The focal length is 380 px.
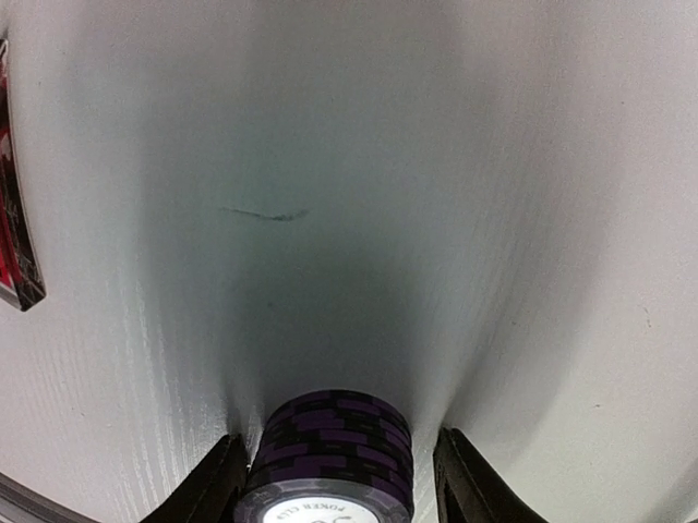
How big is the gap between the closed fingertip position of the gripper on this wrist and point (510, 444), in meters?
0.051

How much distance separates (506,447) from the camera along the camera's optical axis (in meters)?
0.095

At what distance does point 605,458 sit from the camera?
0.102 meters

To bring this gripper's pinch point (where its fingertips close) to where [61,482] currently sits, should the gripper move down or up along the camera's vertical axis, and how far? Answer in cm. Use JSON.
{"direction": "down", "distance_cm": 3.8}

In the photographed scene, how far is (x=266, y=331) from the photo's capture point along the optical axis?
0.081m

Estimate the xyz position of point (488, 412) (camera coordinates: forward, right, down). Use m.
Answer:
(0.090, 0.040, 0.040)

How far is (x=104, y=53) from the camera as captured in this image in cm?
6.1

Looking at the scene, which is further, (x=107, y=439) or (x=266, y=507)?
(x=107, y=439)

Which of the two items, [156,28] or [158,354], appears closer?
[156,28]

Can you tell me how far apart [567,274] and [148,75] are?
4.03 inches

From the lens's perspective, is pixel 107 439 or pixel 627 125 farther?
pixel 107 439

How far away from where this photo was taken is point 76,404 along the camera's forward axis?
90mm

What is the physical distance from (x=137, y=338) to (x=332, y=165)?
0.204ft

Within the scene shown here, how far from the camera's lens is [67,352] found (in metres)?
0.084

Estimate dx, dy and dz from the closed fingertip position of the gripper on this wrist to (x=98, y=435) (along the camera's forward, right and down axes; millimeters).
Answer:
(1, -77, 3)

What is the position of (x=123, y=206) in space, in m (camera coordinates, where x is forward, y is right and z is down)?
(0.072, -0.047, -0.012)

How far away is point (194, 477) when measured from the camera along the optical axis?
69mm

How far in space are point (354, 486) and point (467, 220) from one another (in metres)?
0.058

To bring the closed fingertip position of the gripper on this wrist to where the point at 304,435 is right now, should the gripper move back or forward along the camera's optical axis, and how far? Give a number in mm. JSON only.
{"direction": "back", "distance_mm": 19}

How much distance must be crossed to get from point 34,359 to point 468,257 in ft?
0.409

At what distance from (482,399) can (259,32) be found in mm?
99

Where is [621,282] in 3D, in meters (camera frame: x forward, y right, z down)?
(0.079, 0.073, 0.005)

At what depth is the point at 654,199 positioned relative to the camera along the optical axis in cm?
7.2

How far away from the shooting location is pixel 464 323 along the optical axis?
81 millimetres
